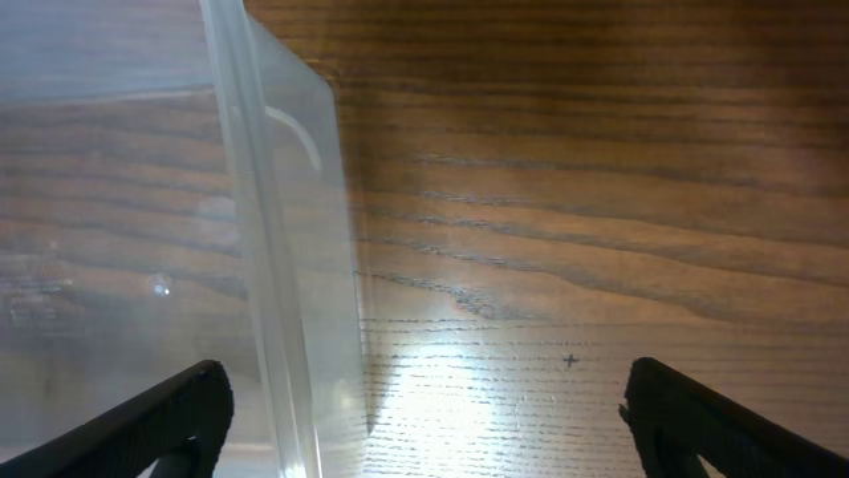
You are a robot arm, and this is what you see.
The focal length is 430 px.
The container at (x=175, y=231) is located 0.144 m from the end effector's fingertips.
